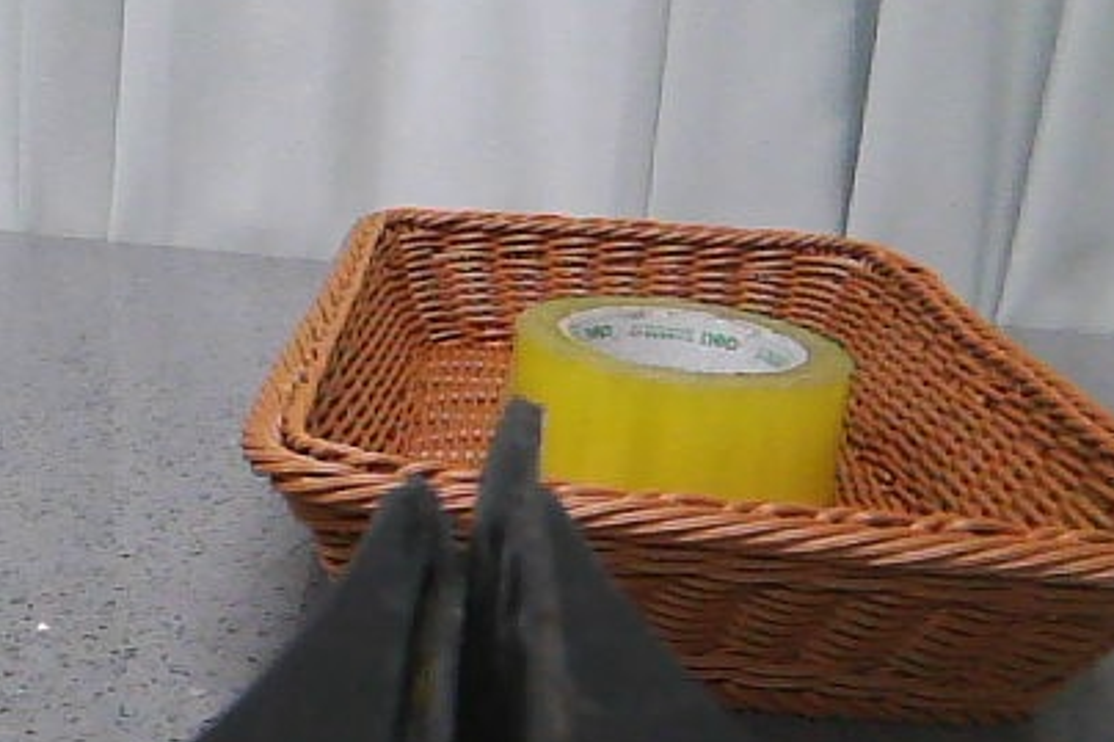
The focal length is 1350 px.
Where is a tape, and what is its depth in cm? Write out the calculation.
Position in the image: (676, 395)
Opposite edges: (511, 380), (843, 413)
Size in the image = √((843 − 511)² + (413 − 380)²) = 334 px
Actual size ≈ 10.5 cm
Distance from the camera = focal length × actual size / size in the image = 1350 × 10.5 / 334 = 42.4 cm
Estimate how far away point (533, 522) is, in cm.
10.7
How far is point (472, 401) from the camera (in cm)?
54.8
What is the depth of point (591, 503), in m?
0.30
